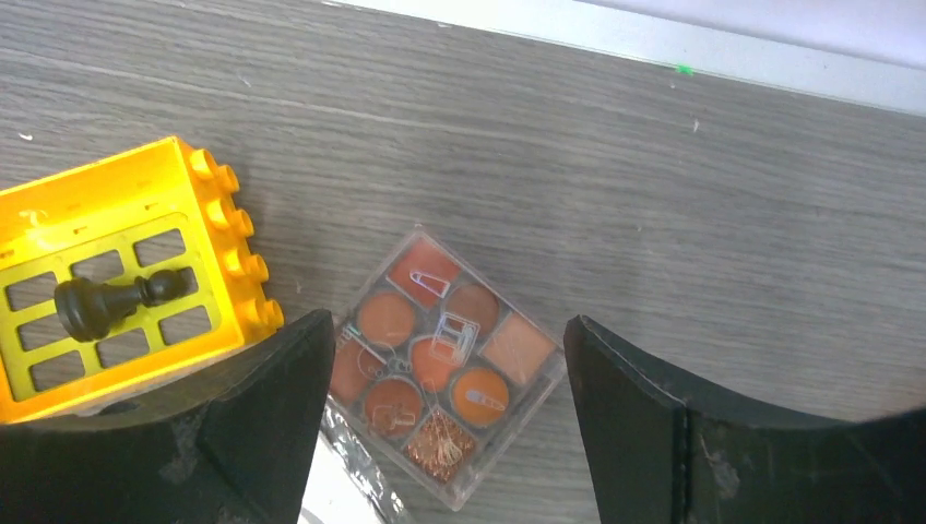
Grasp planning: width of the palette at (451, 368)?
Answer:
~3in
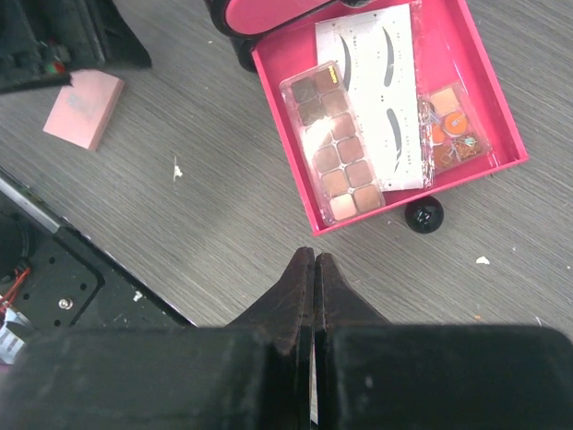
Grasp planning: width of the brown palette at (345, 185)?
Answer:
~2in
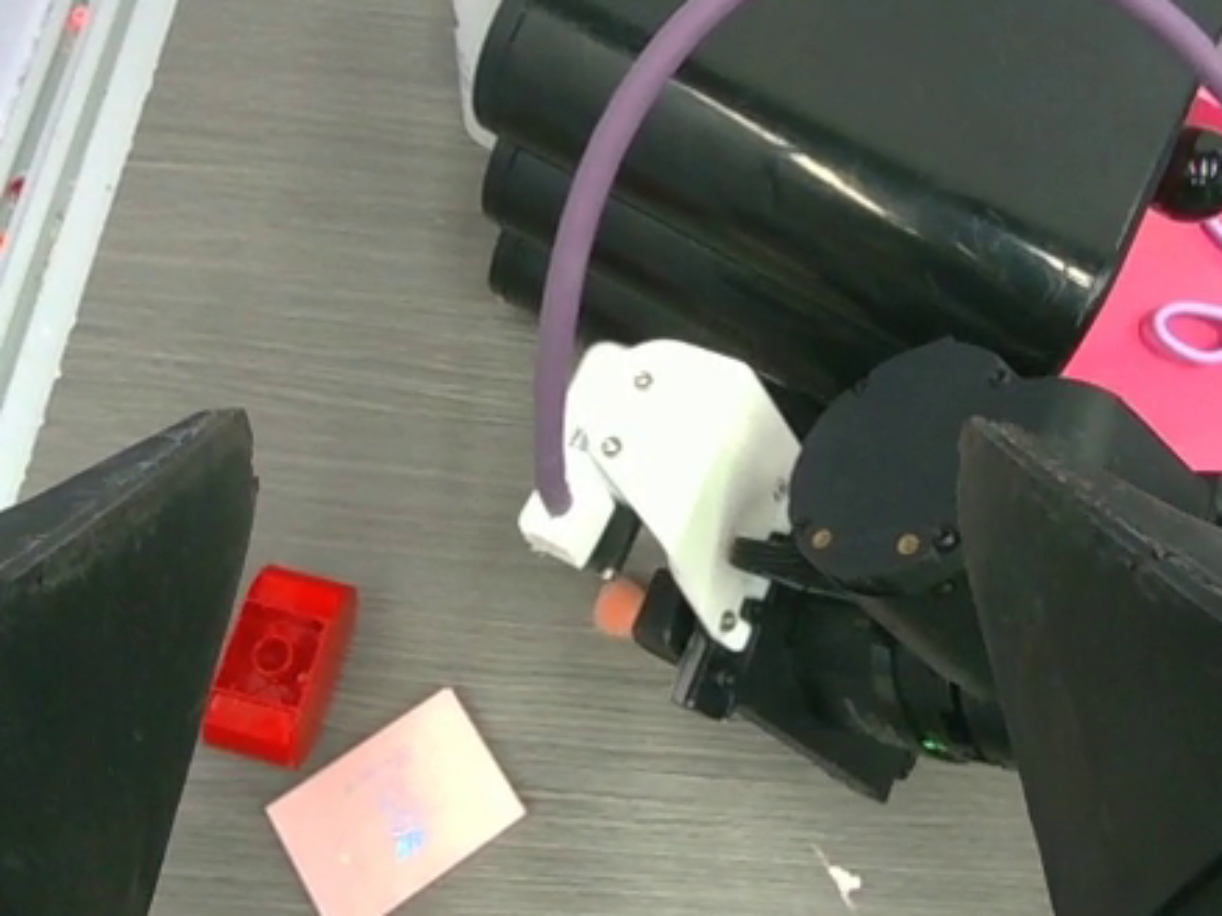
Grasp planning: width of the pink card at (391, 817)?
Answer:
~2in
